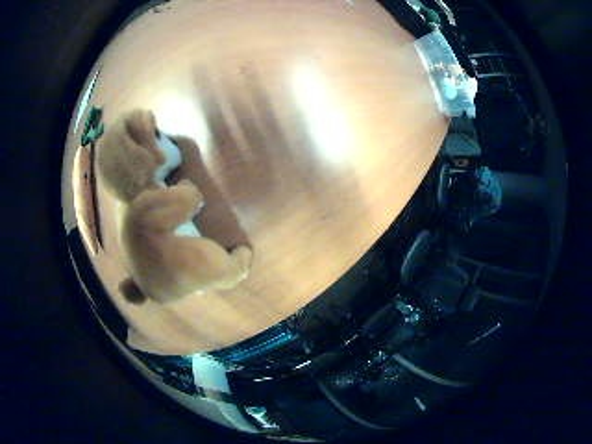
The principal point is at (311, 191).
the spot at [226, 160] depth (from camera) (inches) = 5.3
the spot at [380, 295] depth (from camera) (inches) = 63.0
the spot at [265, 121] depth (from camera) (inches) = 5.9
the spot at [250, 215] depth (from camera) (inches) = 6.0
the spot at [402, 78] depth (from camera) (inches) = 11.0
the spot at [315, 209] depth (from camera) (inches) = 7.4
